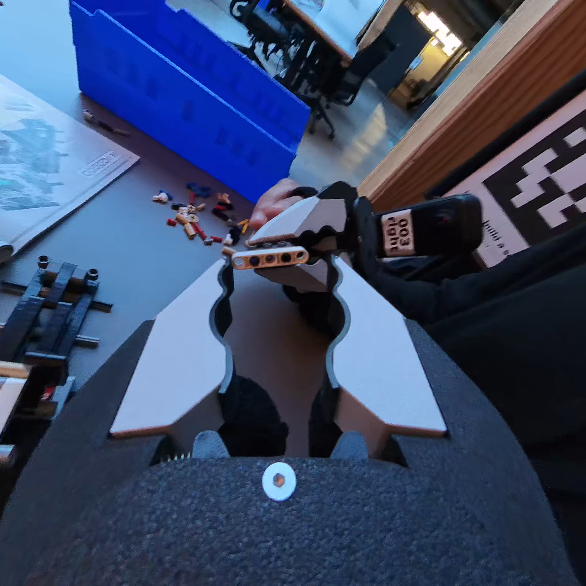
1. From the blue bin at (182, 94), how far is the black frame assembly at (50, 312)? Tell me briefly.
~28.1 cm
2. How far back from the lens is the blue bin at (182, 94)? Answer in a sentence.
The blue bin at (182, 94) sits about 31.9 cm away.
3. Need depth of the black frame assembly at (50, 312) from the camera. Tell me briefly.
20.0 cm, roughly.
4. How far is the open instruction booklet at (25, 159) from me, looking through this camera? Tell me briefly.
Looks like 25.0 cm.
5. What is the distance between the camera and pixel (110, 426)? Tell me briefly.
6.1 cm, roughly.
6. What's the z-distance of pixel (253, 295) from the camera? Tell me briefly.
32.4 cm.
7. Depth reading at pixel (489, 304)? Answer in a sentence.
I'd say 31.1 cm.
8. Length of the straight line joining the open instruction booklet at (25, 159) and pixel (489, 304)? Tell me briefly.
Just about 49.1 cm.
